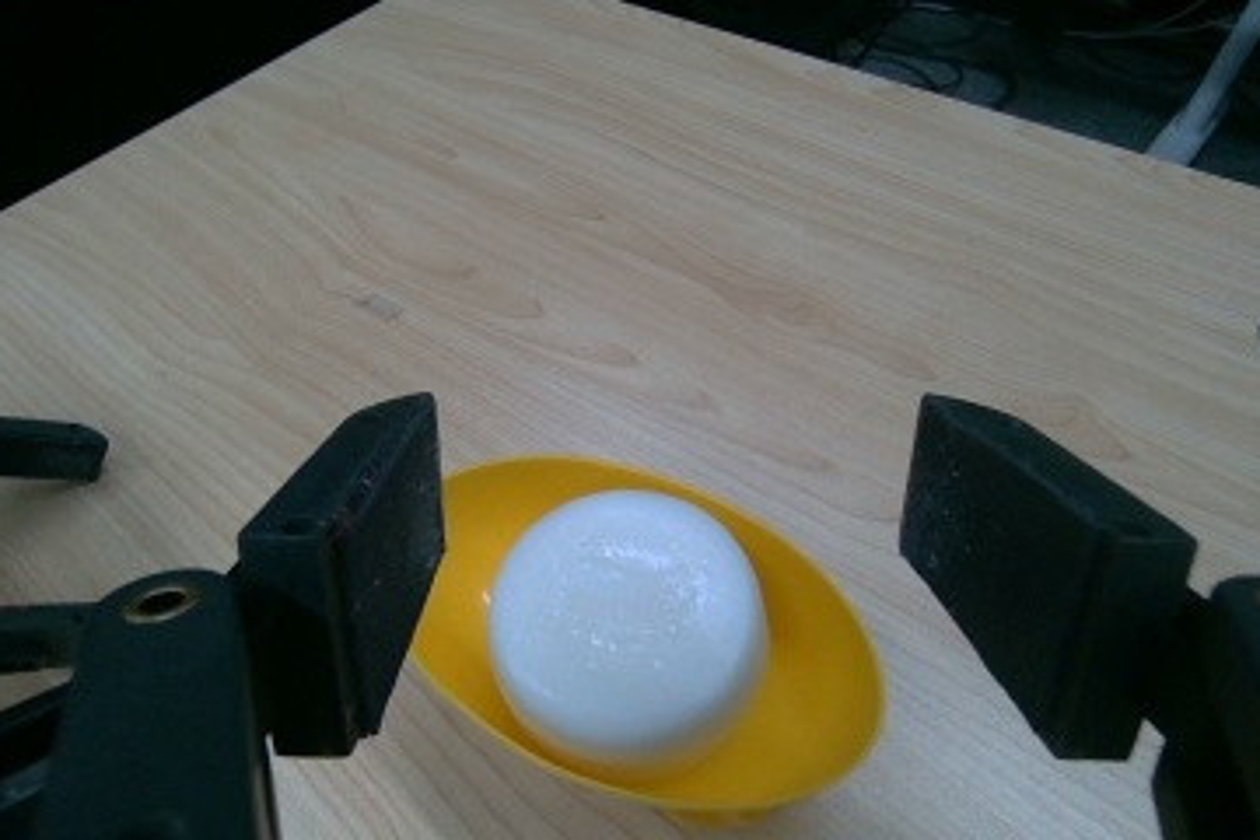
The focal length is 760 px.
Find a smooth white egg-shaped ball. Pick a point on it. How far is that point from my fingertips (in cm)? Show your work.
Where the fingertips would meet: pixel (671, 464), depth: about 11.2 cm
Smooth white egg-shaped ball: pixel (624, 607), depth: about 17.1 cm
Ahead = object depth - fingertip depth = 17.1 - 11.2 = 5.9 cm
Right of the fingertips: about -0.6 cm
Down from the fingertips: about 3.6 cm
Distance = sqrt(ahead^2 + right^2 + down^2) = sqrt(5.9^2 + (-0.6)^2 + 3.6^2) = 6.9 cm
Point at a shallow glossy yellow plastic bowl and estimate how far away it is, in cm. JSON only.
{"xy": [806, 733], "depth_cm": 17.1}
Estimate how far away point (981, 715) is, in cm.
20.9
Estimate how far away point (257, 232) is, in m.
0.37
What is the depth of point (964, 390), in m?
0.28
